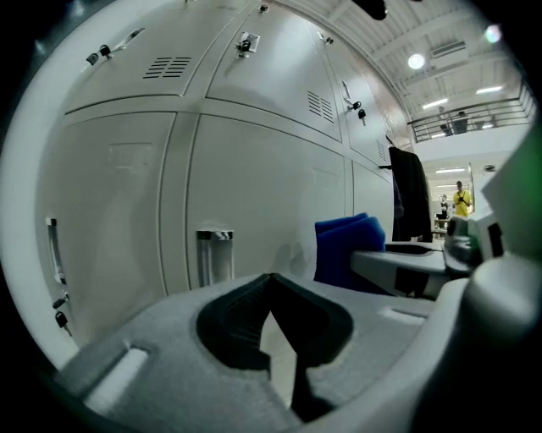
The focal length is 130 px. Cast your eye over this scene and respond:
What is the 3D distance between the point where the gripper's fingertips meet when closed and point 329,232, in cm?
7.7

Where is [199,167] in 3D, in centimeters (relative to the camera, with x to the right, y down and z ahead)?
(-8.4, -5.5, 13.3)

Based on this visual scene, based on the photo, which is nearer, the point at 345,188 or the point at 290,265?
the point at 290,265

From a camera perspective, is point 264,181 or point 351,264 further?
point 264,181

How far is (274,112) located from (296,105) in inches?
2.22

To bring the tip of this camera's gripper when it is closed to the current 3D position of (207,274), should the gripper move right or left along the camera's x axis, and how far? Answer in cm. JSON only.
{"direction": "left", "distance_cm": 8.7}

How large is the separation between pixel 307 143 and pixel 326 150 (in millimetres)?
44

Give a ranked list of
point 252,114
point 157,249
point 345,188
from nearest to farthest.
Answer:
1. point 157,249
2. point 252,114
3. point 345,188

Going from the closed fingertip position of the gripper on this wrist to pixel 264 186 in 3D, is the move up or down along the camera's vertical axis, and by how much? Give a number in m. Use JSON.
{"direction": "up", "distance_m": 0.091}

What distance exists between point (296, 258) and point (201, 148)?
19.9cm

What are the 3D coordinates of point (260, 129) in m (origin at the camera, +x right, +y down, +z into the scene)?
(-0.016, -0.120, 0.160)

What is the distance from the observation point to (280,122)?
172 millimetres

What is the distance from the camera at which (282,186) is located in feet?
0.575

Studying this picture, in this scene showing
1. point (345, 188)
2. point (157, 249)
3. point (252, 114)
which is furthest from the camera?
point (345, 188)

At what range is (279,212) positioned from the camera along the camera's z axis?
174mm

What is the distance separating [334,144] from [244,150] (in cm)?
18.4

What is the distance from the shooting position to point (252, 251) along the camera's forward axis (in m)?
0.161

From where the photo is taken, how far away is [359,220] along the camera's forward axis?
0.129m

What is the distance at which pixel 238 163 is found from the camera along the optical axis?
5.93 inches

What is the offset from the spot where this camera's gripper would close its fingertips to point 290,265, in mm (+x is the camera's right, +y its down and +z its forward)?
(20, 23, 74)

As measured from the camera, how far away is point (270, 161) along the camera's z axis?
167mm

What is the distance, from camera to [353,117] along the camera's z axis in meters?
0.257

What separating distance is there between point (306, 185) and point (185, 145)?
6.81 inches

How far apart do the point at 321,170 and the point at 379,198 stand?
0.246 metres

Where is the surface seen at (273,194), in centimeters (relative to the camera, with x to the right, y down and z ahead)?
(0.2, -2.7, 17.0)

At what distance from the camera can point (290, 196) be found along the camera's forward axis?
0.180 metres

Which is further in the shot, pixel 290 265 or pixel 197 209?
pixel 290 265
